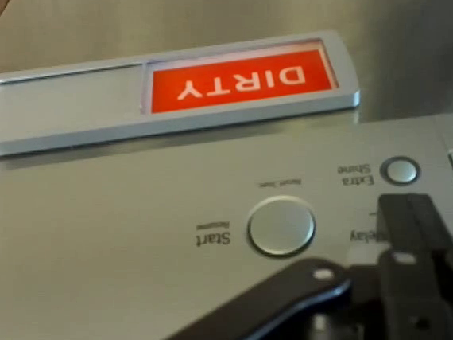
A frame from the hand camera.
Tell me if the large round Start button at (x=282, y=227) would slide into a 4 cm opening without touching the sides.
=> yes
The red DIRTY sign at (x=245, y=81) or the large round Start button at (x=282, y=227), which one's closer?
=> the large round Start button
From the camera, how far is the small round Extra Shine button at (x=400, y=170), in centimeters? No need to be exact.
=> 20 cm
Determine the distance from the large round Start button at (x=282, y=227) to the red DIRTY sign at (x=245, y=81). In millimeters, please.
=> 88 mm
